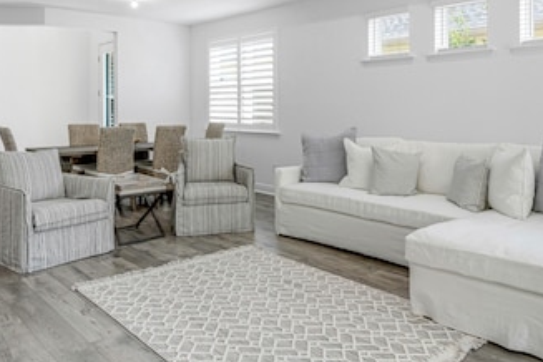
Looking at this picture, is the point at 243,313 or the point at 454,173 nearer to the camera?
the point at 243,313

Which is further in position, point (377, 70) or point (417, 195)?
point (377, 70)

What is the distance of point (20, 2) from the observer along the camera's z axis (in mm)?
6830

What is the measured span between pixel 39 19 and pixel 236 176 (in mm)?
4061

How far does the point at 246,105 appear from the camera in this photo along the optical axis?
7487 mm

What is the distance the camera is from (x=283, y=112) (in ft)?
22.4

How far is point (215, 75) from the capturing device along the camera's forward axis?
26.5ft

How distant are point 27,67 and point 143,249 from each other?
6371mm

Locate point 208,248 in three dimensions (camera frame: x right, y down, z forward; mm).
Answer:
(-527, 558, 4575)

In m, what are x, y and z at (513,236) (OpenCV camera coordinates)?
(1.35, 0.30, 2.80)

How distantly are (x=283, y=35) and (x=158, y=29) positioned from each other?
2.51 m

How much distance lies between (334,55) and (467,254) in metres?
3.75

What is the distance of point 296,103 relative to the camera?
6597 millimetres

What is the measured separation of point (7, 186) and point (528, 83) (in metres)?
4.38

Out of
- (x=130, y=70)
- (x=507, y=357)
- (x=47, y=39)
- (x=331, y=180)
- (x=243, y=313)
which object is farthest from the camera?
(x=47, y=39)

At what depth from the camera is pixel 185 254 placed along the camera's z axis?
4.40 m

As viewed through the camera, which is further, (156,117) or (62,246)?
(156,117)

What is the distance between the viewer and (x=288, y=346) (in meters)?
2.74

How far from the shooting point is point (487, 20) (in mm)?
4459

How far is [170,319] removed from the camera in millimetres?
3107

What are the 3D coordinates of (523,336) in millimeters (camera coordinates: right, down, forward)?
(1263, 764, 2564)

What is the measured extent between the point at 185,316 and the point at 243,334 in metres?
0.44

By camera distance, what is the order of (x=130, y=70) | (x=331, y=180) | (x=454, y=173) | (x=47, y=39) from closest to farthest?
1. (x=454, y=173)
2. (x=331, y=180)
3. (x=130, y=70)
4. (x=47, y=39)
